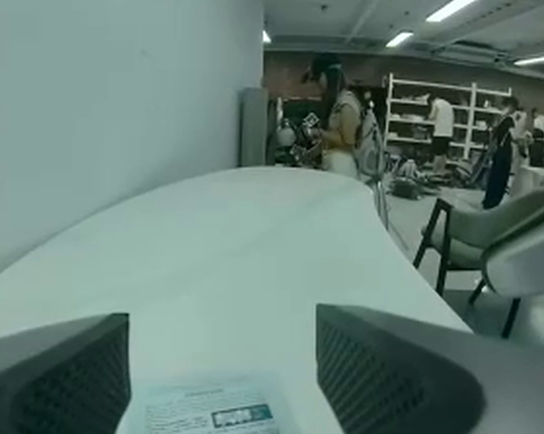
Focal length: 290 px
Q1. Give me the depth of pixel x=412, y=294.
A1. 0.365 m.

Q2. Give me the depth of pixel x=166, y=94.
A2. 0.682 m.

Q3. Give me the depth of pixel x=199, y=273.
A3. 0.368 m.

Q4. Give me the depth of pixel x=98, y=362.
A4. 0.073 m.

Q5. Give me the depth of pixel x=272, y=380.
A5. 0.237 m.

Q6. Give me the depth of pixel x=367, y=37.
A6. 4.008 m.

